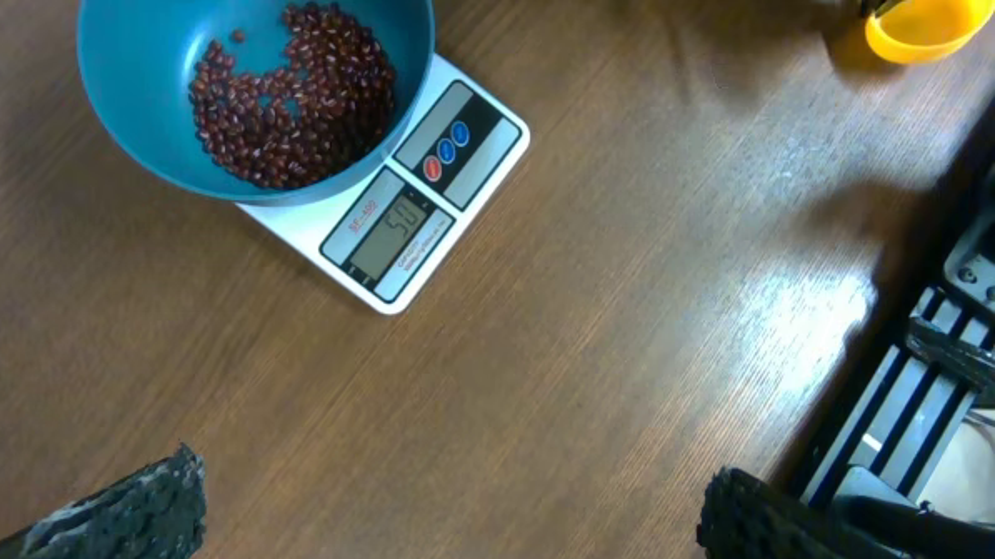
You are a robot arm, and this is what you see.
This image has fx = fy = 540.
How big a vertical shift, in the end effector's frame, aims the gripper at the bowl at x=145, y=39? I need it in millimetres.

Move 72 millimetres up.

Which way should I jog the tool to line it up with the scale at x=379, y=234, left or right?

Going by the photo, left.

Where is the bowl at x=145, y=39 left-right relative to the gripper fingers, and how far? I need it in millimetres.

171 millimetres left, roughly.

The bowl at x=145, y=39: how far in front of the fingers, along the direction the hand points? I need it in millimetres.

About 250 millimetres.

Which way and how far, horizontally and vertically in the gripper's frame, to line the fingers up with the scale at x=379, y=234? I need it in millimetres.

Move the gripper 51 millimetres left and 36 millimetres down.

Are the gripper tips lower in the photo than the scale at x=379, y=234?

Yes.

